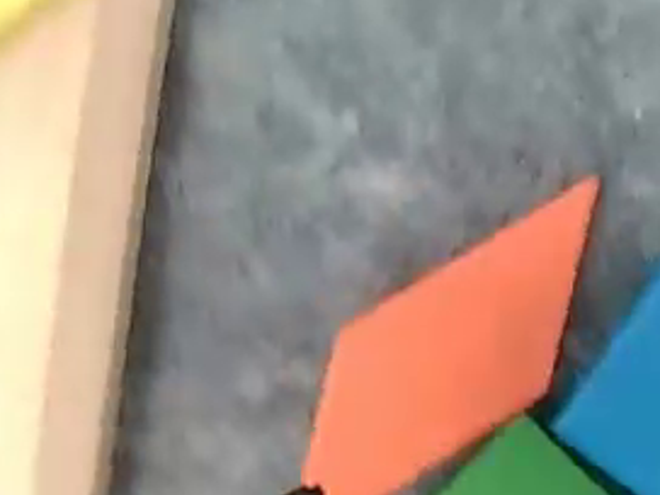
By my estimate, the spot at column 333, row 304 is 7.2 in from the camera.
By my estimate, the spot at column 30, row 260 is 7.3 in from the camera.
The spot at column 192, row 423 lies at roughly 7.2 in from the camera.
The distance from the camera to the spot at column 239, row 234 is 7.2 in.
The distance of the spot at column 239, row 234 from the spot at column 316, row 255 is about 0.5 in.
